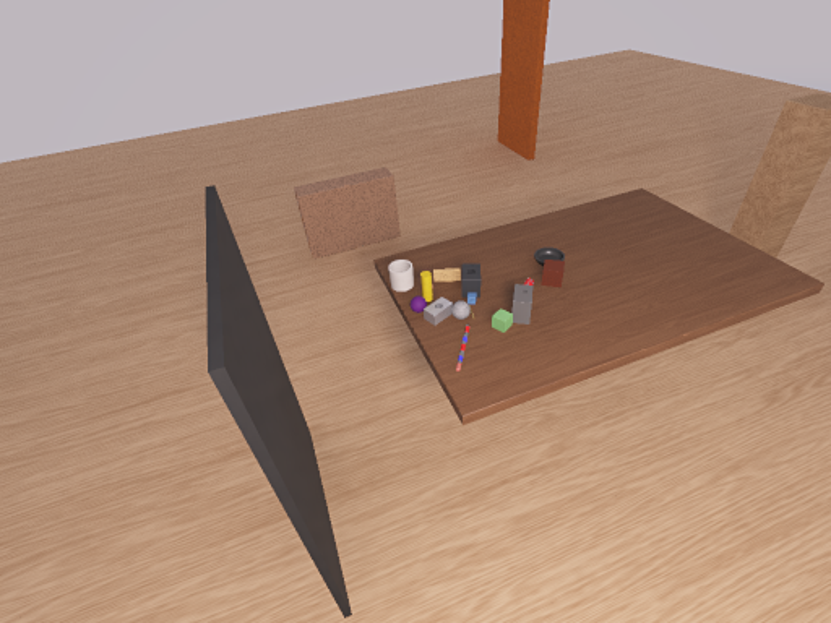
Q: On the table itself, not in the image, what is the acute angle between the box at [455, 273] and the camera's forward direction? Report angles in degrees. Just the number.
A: 83
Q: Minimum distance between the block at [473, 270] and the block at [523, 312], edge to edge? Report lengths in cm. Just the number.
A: 8
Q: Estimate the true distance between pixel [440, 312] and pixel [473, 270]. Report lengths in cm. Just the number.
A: 15
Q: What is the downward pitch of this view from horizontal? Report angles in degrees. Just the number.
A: 40
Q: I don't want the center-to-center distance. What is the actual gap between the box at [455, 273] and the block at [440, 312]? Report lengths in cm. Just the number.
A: 10
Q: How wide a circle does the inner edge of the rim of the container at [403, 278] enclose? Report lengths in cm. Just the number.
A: 5
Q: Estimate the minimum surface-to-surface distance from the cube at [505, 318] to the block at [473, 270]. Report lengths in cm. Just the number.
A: 9
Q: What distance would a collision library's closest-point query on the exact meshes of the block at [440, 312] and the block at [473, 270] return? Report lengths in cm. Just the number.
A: 6
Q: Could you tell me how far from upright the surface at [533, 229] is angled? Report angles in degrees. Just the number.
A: 90
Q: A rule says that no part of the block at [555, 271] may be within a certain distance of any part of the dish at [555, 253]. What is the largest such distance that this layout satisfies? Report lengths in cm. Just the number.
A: 2
